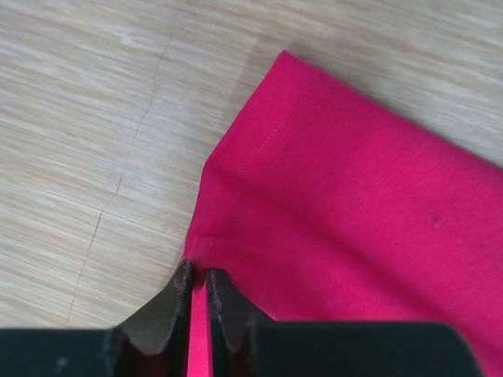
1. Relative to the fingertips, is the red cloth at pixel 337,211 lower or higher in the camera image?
higher
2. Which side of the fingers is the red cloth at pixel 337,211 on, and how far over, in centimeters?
5.9 cm to the right
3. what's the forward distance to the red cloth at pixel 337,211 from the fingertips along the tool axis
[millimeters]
about 23 mm
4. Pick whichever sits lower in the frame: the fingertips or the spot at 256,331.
the spot at 256,331
